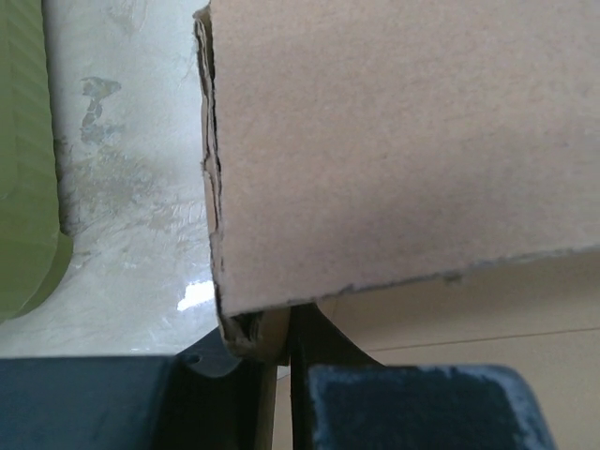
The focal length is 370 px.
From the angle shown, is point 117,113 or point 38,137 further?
point 117,113

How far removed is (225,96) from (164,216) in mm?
218

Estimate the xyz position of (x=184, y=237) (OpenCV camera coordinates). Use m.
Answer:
(-0.086, 0.007, 0.259)

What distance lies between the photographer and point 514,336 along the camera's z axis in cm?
22.2

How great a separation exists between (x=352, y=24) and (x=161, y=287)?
0.231 meters

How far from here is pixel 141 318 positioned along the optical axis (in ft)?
0.820

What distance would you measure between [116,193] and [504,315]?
0.278 metres

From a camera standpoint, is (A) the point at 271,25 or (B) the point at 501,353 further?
(B) the point at 501,353

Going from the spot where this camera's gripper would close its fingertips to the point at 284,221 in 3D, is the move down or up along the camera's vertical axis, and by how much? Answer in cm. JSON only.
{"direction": "up", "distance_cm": 2.5}

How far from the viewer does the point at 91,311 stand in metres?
0.253

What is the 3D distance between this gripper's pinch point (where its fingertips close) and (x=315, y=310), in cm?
4.2

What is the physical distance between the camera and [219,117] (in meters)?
0.063

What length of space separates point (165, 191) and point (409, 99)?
0.782ft

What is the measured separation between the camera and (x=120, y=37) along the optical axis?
11.58 inches

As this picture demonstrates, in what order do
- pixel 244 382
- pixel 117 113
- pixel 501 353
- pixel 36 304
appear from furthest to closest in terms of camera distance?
pixel 117 113, pixel 36 304, pixel 501 353, pixel 244 382

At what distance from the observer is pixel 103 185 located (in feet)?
0.888

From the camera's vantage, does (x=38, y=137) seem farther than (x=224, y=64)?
Yes

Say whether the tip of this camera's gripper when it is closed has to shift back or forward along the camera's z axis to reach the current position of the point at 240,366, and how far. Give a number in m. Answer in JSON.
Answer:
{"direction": "back", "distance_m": 0.081}

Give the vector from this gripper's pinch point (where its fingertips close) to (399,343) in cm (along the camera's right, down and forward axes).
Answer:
(6.6, 4.6, 7.5)

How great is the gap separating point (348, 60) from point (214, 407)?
58 millimetres

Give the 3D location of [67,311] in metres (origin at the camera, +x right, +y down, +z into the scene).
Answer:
(-0.168, 0.059, 0.254)

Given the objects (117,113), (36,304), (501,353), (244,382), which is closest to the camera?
(244,382)

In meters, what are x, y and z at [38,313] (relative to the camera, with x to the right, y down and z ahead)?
(-0.189, 0.060, 0.255)

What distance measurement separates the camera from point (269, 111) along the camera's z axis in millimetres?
62

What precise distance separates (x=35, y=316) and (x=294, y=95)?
283mm

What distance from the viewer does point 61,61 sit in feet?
0.962

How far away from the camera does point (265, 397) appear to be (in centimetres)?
9.8
